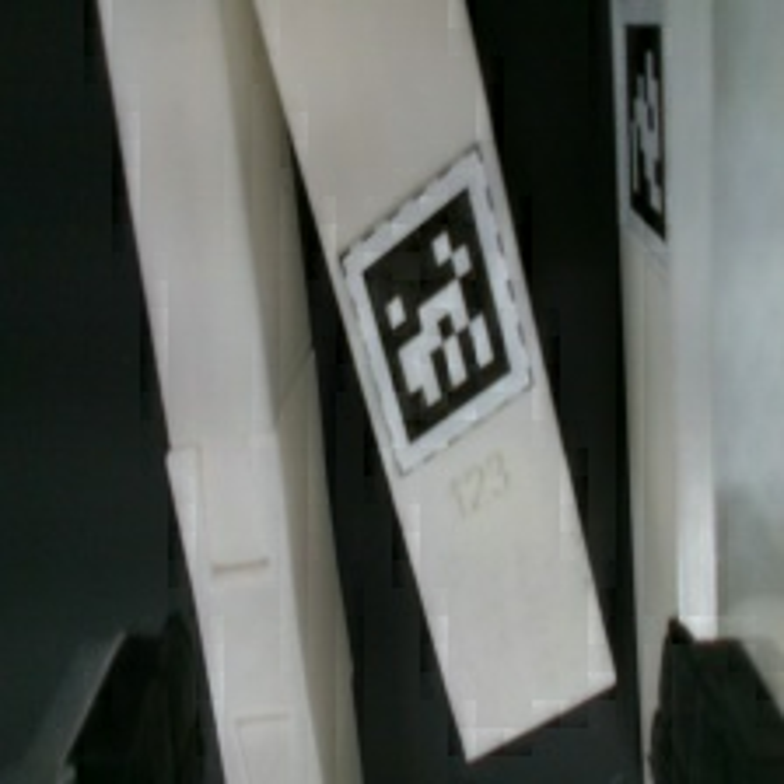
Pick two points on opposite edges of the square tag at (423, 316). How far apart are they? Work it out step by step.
Actual size: about 2.6 cm
Edges: (363, 332), (512, 294)
Size in the image = sqrt((512 - 363)^2 + (332 - 294)^2) = 154 px
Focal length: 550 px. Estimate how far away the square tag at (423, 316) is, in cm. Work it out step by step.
Depth = focal length * actual size / size in the image = 550 * 2.6 / 154 = 9.3 cm
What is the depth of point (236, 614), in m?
0.11
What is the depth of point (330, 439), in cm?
13.4
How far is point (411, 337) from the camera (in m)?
0.10
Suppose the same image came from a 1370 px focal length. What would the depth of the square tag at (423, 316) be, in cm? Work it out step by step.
Depth = focal length * actual size / size in the image = 1370 * 2.6 / 154 = 23.1 cm
